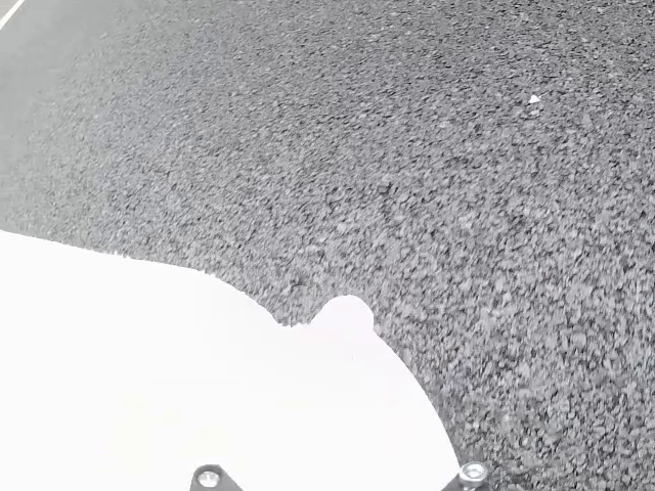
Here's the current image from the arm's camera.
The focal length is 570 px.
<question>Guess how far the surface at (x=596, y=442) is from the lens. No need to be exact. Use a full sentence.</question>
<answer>Looking through the camera, the surface at (x=596, y=442) is about 9 cm away.</answer>
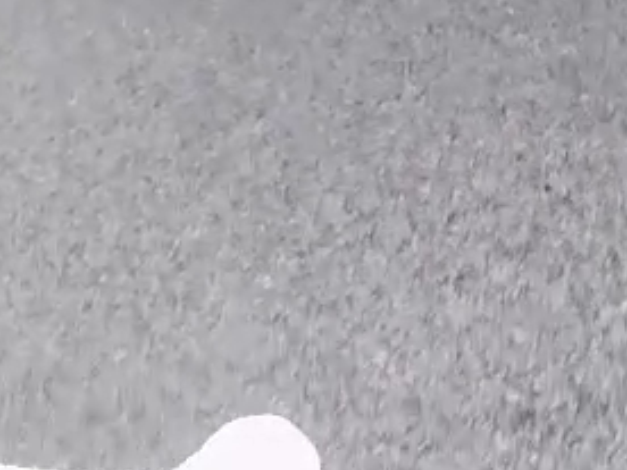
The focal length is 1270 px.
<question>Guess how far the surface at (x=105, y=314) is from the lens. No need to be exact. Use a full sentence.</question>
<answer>Looking through the camera, the surface at (x=105, y=314) is about 32 cm away.</answer>
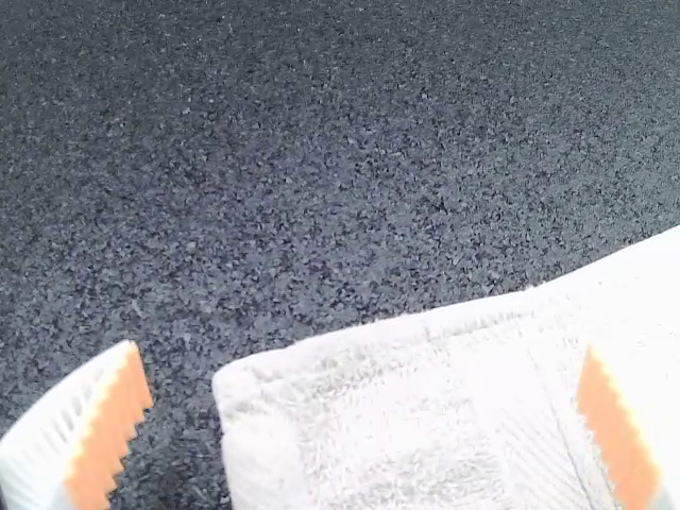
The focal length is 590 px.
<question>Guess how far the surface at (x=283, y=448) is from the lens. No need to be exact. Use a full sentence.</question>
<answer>Looking through the camera, the surface at (x=283, y=448) is about 13 cm away.</answer>
